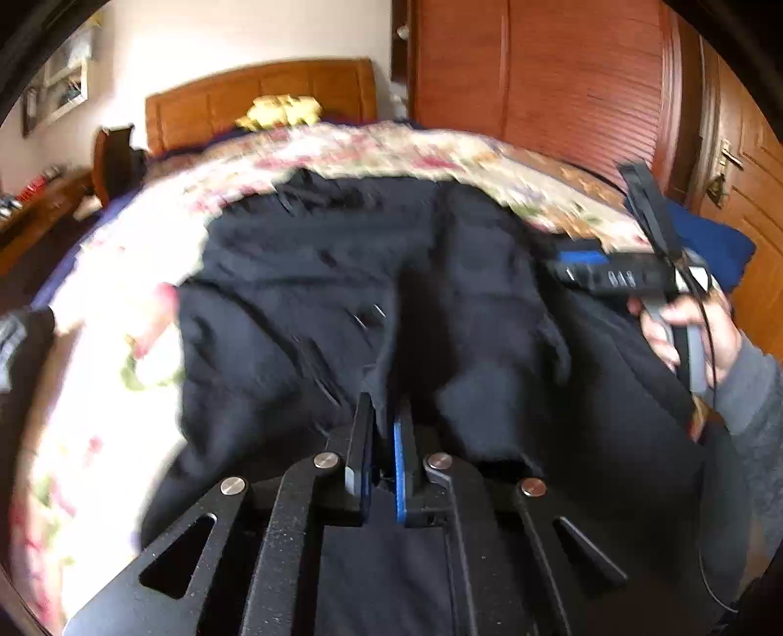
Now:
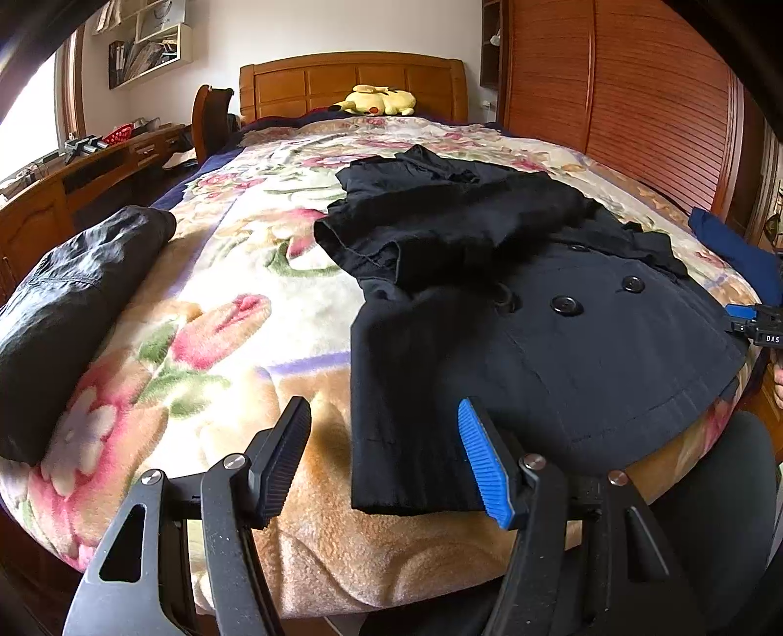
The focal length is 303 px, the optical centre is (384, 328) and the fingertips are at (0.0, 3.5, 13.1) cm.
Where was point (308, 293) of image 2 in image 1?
[139, 421]
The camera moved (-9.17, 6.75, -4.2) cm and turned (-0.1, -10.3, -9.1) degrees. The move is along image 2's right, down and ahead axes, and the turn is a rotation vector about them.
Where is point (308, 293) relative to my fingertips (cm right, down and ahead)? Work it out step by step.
Same point in image 1: (139, 421)
Lens distortion: too large to triangulate
Estimated depth ~ 22.7 cm
Right of the camera = (x - centre x) * depth / focal length = (308 - 384) * 22.7 / 303 = -5.7 cm
Down from the camera = (y - centre y) * depth / focal length = (293 - 328) * 22.7 / 303 = -2.6 cm
From the fingertips = (right, down, depth) - fingertips = (-5.7, -2.6, 22.7) - (0.0, 3.5, 13.1) = (-5.7, -6.1, 9.6) cm
Between the fingers? no
